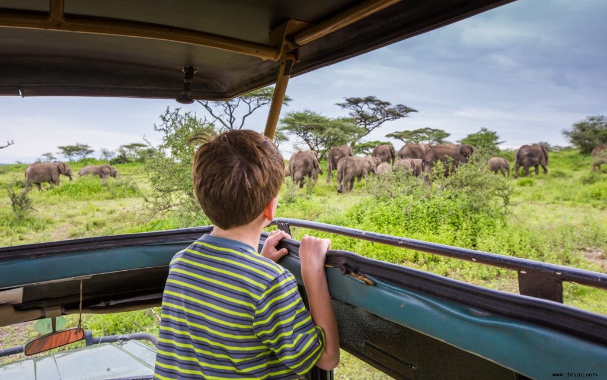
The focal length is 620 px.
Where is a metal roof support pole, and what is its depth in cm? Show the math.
Location: (278, 98)
Opposite edges: (268, 138), (287, 59)
Apparent size = √((287 - 268)² + (138 - 59)²) = 81 px
Actual size ≈ 22.8 cm
Distance = focal length × actual size / apparent size = 620 × 22.8 / 81 = 174.5 cm
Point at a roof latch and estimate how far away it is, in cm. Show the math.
Location: (187, 84)
Opposite edges: (184, 103), (191, 66)
Apparent size = √((191 - 184)² + (103 - 66)²) = 38 px
Actual size ≈ 11.7 cm
Distance = focal length × actual size / apparent size = 620 × 11.7 / 38 = 190.9 cm
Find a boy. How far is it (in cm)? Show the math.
Location: (242, 279)
Opposite edges: (236, 132), (249, 378)
Apparent size = √((249 - 236)² + (378 - 132)²) = 246 px
Actual size ≈ 49.5 cm
Distance = focal length × actual size / apparent size = 620 × 49.5 / 246 = 124.8 cm
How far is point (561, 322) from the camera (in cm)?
102.3
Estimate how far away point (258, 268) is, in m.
1.23
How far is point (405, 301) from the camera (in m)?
1.20
